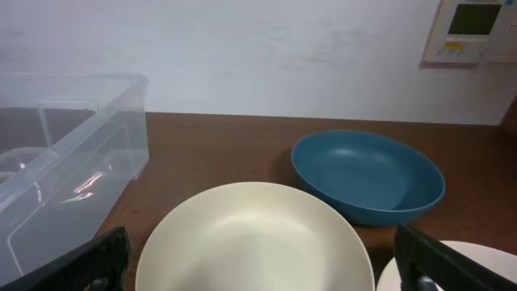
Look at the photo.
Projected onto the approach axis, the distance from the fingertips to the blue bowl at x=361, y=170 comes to 30.5 cm.
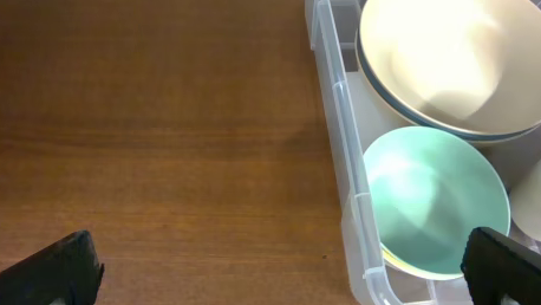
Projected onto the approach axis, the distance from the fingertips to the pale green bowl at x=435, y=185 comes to 21.5 cm.
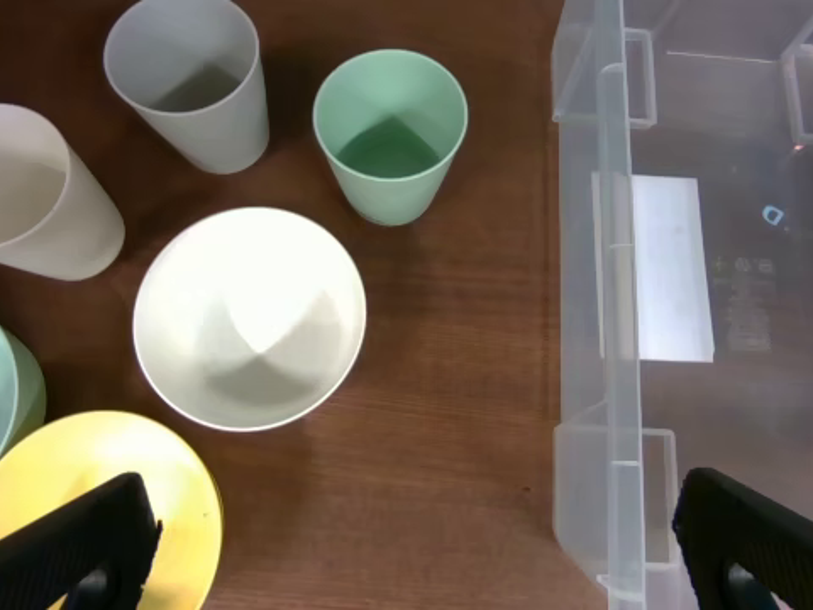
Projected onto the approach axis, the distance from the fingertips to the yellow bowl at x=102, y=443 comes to 15.4 cm.
